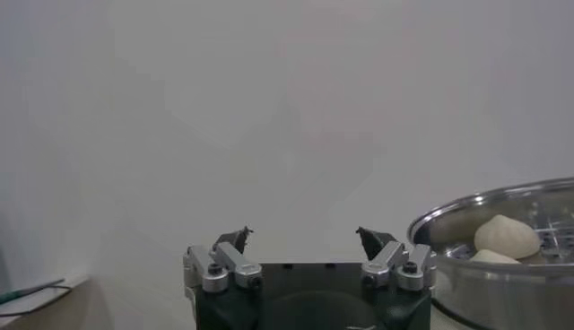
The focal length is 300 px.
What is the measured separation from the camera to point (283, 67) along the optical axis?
629mm

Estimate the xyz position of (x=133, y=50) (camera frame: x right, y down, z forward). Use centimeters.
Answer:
(-33.6, -24.9, 63.3)

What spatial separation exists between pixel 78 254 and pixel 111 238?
88 mm

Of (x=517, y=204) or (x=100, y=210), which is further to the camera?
(x=100, y=210)

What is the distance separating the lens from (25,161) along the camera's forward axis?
65.7 cm

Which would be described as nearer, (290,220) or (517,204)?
(517,204)

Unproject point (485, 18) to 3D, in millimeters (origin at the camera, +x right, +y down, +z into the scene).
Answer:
(404, -302, 598)

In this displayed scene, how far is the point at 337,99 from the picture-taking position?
63.2cm

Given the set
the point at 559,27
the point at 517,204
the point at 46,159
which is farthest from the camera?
the point at 46,159

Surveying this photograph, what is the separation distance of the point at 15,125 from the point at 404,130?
855 mm

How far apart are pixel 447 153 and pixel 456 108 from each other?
9.7 cm

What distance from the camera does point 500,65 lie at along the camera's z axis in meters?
0.607

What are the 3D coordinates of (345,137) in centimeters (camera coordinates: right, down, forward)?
(12.4, -6.2, 63.9)

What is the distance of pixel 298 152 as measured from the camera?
645 mm

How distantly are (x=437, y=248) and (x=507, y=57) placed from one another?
0.446 meters

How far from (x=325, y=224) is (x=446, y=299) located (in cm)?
34.8

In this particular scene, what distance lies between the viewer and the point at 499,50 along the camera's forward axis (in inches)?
23.75

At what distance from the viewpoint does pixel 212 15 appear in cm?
62.2

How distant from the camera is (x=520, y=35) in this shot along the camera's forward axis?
59.7 cm

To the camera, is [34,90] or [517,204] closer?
[517,204]

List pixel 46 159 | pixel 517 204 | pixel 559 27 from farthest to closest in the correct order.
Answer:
pixel 46 159
pixel 559 27
pixel 517 204

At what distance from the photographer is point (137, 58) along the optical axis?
63.4 cm

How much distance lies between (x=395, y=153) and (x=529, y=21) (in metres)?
0.370
